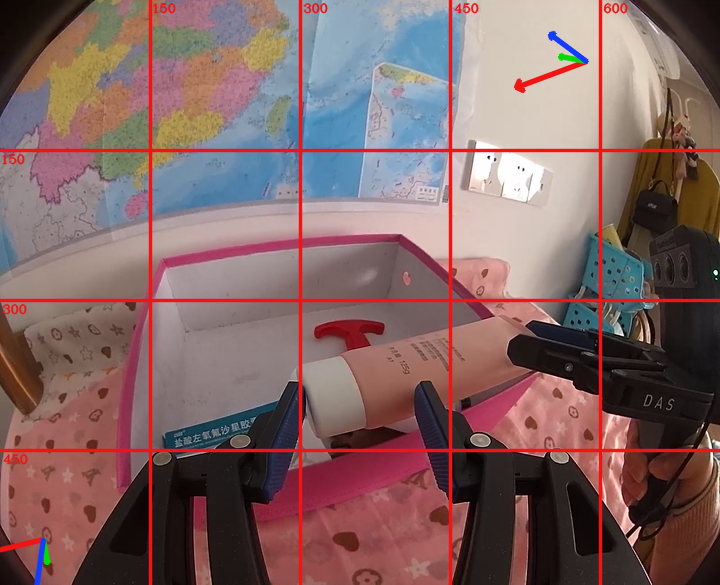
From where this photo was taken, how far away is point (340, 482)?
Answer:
0.144 m
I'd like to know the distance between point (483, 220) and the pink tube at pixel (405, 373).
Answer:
0.408 m
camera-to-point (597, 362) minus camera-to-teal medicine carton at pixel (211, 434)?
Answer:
-0.069 m
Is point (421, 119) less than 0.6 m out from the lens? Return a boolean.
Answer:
True
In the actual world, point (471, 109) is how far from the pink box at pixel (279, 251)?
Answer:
0.342 m
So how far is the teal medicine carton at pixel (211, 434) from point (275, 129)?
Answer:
0.300 m
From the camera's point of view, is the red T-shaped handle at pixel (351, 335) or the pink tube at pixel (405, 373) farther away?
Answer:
The red T-shaped handle
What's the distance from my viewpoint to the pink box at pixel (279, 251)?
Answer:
0.293 m
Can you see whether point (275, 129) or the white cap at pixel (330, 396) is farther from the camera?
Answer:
Point (275, 129)
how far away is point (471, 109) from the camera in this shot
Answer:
0.298 m
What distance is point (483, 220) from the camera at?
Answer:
0.431 m
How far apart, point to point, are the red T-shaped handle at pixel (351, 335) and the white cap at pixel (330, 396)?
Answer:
0.190 m
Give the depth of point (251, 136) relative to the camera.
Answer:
0.236 m
